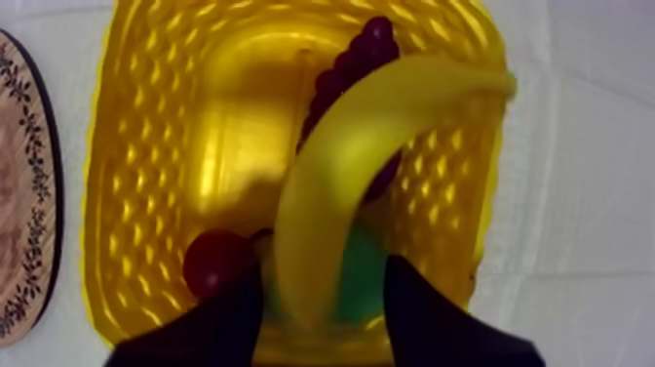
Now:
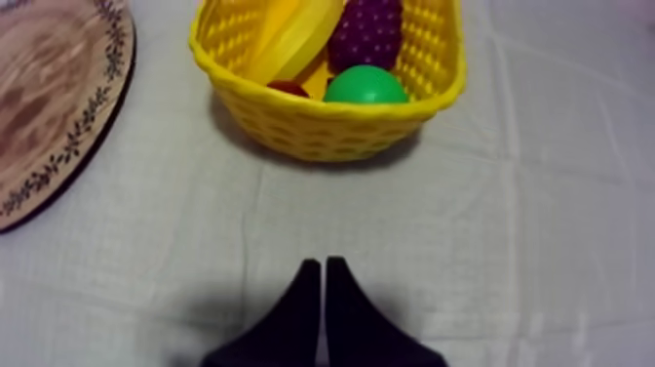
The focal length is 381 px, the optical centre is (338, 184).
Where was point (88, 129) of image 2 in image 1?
[39, 264]
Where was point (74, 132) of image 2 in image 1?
[28, 263]
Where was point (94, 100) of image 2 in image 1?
[33, 226]
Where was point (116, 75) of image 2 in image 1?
[45, 195]
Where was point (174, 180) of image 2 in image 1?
hidden
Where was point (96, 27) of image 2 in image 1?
[7, 109]
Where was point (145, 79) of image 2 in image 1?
[78, 191]
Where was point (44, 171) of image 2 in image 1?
[17, 302]
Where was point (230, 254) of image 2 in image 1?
out of view
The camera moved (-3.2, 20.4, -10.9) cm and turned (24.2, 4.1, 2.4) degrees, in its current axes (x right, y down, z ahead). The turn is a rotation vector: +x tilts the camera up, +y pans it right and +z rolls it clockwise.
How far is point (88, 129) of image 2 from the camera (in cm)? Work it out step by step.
Match in image 1: (39, 264)
Lens distortion: too large to triangulate
Depth by eye: about 27.1 cm
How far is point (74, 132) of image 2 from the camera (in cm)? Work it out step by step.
Match in image 1: (28, 263)
Lens distortion: too large to triangulate
Depth by eye: about 26.9 cm
